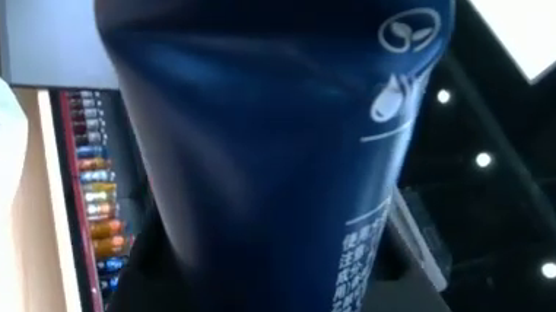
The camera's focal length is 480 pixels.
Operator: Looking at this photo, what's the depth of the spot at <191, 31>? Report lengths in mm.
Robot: 46
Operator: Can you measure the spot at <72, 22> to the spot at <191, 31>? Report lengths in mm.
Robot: 983
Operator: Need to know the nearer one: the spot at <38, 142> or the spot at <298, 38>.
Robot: spot at <298, 38>
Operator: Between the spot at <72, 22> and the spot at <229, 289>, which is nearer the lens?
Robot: spot at <229, 289>
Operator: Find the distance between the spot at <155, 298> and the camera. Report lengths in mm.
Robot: 75
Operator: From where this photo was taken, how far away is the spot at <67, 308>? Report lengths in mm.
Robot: 672
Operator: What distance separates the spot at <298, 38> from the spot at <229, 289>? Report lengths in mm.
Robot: 33
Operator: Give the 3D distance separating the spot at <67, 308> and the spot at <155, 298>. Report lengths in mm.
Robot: 693
